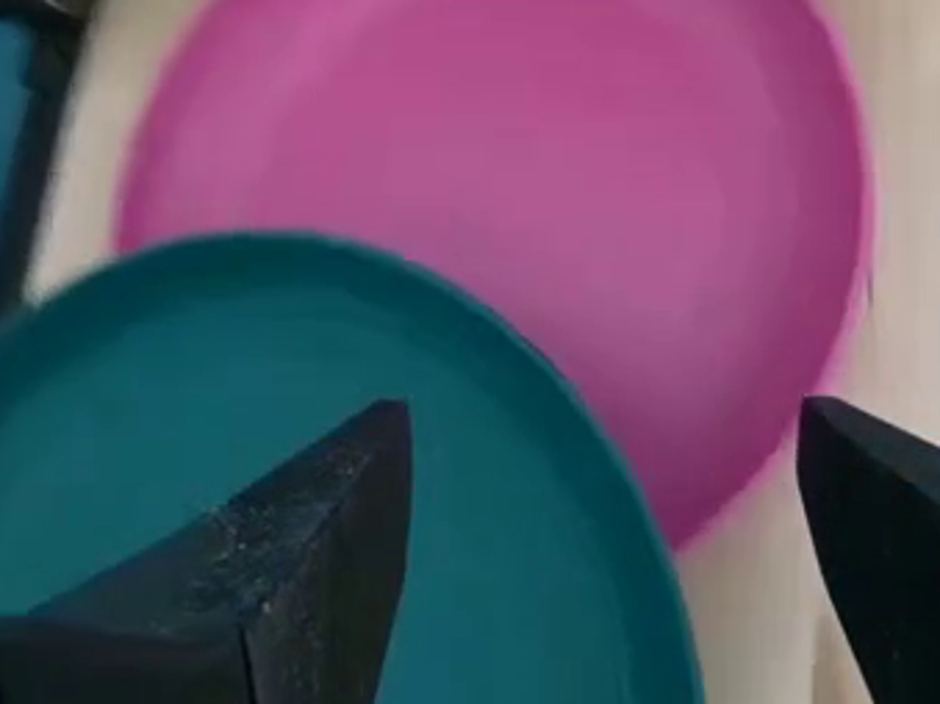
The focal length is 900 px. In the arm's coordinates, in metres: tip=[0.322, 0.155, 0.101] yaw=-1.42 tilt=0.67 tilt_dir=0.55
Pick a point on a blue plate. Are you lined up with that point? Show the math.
Blue plate: pixel (209, 353)
Where the gripper would land if lowered vertically: (705, 464)
Error right in the picture: about -0.108 m
Error up in the picture: about 0.026 m
Picture right, in the arm's axes = (cos(yaw), sin(yaw)) = (cos(-1.42), sin(-1.42)) = (0.150, -0.989)
Picture up, in the arm's axes = (-sin(yaw), cos(yaw)) = (0.989, 0.150)
Move = error right * picture right + error up * picture up = -0.108 * (0.150, -0.989) + 0.026 * (0.989, 0.150) = (0.010, 0.111) m
Target = tip + move = (0.322, 0.155) + (0.010, 0.111) = (0.332, 0.266) m
Length of the move = sqrt(0.010^2 + 0.111^2) = 0.111 m
Lined up (within 0.02 m)? 0.111 >= 0.02, so no
